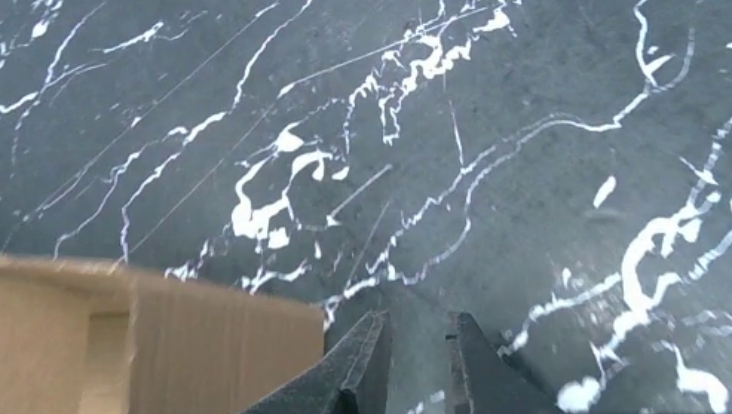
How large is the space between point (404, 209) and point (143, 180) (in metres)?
0.10

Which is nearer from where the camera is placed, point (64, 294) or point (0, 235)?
point (64, 294)

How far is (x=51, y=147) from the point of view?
0.889 feet

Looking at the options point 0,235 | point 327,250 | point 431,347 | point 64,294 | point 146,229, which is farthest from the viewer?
point 0,235

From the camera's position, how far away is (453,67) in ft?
0.70

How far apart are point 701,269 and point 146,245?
187 millimetres

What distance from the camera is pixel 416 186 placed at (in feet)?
0.68

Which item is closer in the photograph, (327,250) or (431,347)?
(431,347)

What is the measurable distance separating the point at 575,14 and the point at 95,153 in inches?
7.23

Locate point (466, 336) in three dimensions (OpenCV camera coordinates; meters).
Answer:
(0.020, 0.025, 0.122)

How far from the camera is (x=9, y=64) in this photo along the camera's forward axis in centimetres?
29.0

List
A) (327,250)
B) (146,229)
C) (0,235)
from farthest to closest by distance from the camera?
(0,235)
(146,229)
(327,250)

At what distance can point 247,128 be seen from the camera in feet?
0.78

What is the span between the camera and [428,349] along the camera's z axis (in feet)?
0.64

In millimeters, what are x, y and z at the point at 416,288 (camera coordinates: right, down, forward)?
(16, 26, 201)

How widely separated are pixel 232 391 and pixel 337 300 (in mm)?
49

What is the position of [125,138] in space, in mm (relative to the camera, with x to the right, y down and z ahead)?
(-90, -25, 258)

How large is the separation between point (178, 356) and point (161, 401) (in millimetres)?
11

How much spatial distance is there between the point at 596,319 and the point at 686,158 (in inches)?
2.13

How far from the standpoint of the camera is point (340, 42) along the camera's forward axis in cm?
23.2

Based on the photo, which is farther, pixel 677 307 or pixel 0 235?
pixel 0 235

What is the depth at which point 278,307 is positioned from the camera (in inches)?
7.57

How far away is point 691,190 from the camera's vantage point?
0.577ft
